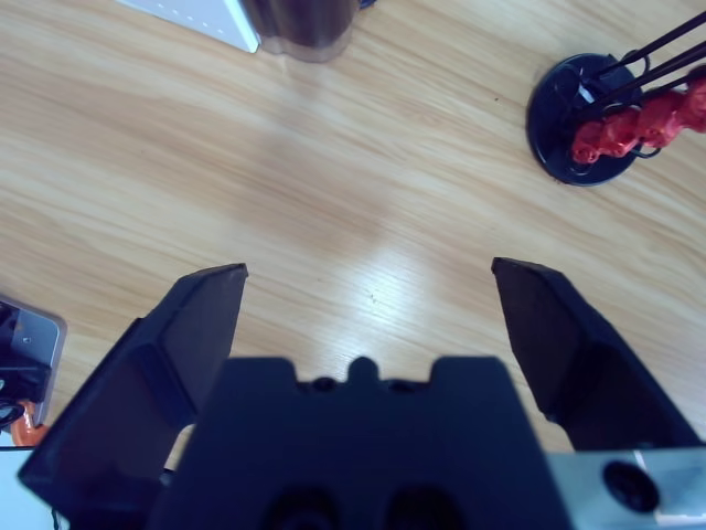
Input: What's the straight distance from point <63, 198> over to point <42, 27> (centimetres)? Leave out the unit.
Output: 14
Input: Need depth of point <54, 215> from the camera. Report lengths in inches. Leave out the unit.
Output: 11
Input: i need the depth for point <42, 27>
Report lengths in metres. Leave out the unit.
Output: 0.25
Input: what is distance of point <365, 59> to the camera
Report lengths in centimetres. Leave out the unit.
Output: 27
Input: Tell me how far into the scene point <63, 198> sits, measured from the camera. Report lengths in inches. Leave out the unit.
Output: 11
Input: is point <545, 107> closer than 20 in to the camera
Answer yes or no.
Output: Yes
